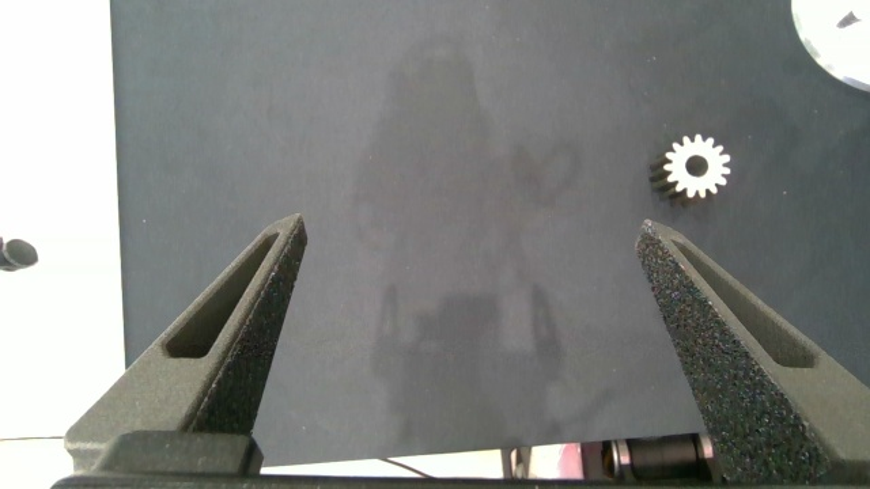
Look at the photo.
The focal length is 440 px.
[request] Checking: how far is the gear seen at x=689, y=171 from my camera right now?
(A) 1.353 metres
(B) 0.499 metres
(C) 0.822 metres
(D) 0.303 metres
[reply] D
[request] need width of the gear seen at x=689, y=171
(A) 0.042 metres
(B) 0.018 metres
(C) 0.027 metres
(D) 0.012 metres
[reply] A
